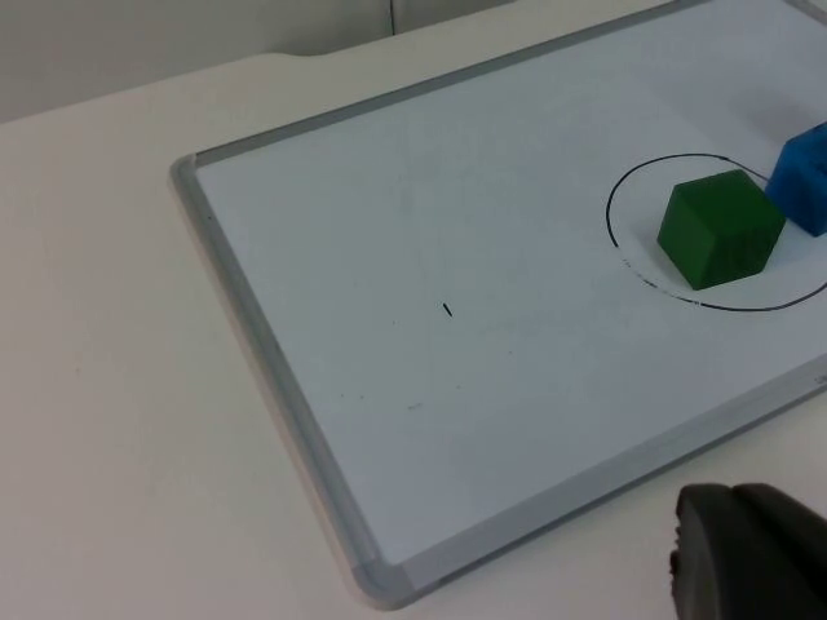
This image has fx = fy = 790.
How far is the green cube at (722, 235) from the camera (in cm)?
49.9
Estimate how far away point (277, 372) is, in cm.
48.4
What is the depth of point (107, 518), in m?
0.424
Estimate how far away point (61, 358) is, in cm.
49.7
